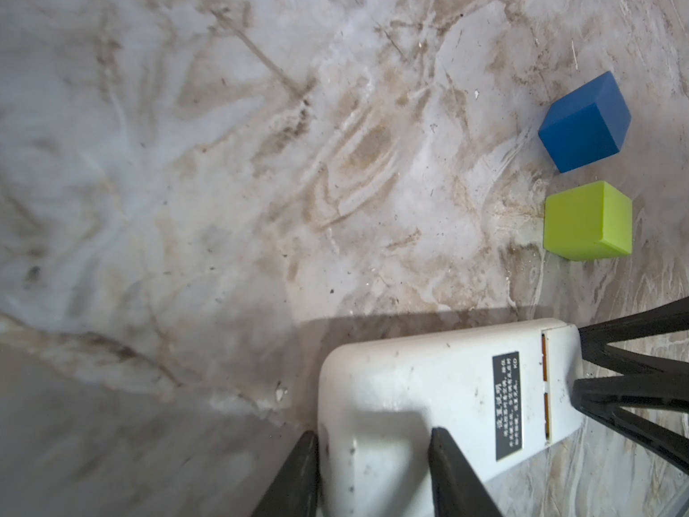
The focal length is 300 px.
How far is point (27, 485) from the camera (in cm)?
6.8
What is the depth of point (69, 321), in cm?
7.4
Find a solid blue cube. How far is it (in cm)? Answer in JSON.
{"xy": [587, 122], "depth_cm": 15.7}
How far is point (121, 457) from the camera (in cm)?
7.7
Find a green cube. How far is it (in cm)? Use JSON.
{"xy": [590, 212], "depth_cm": 15.2}
